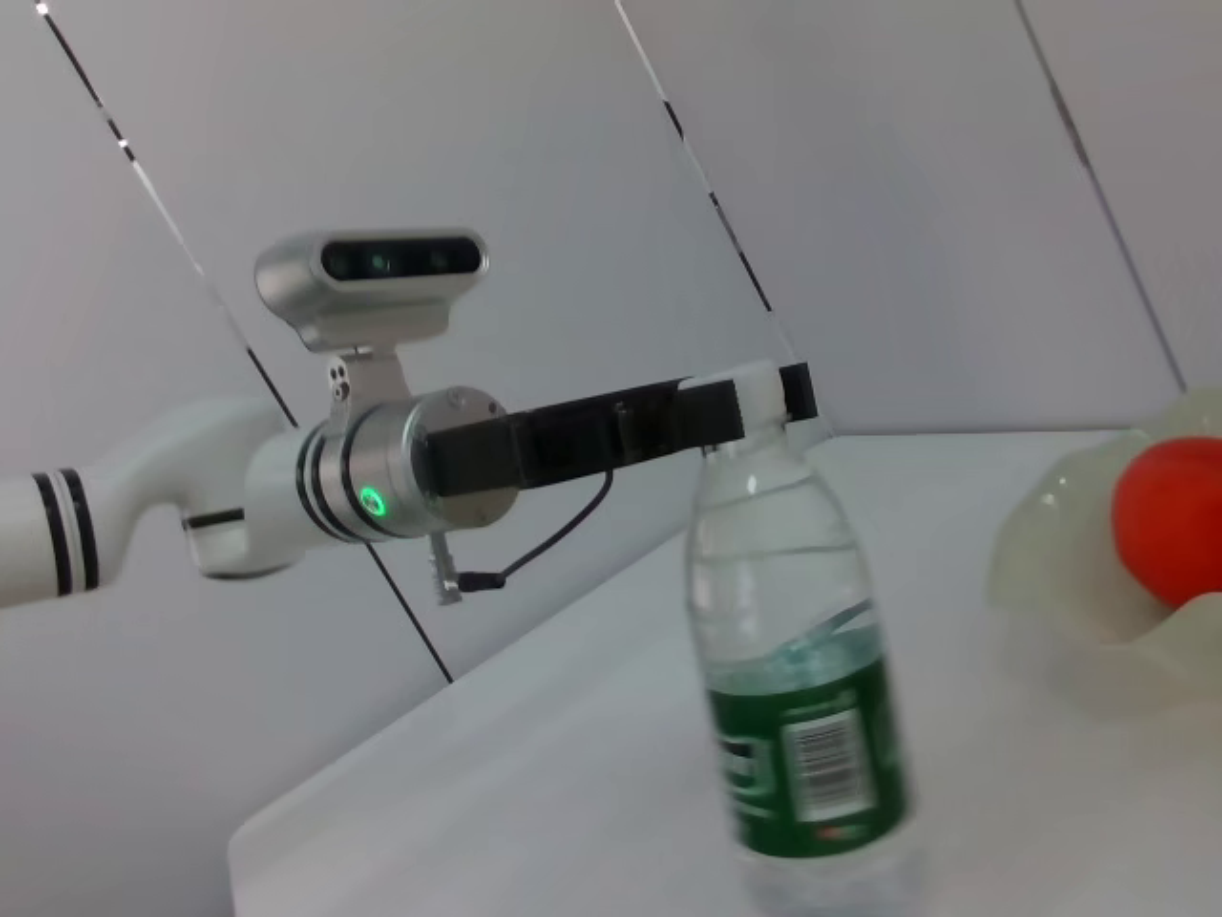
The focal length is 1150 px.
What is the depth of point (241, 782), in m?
0.894
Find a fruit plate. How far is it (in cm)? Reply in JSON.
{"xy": [1058, 568], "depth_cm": 51.2}
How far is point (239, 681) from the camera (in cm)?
89.1
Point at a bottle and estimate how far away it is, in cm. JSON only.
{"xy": [787, 629], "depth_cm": 37.8}
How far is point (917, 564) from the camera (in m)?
0.695
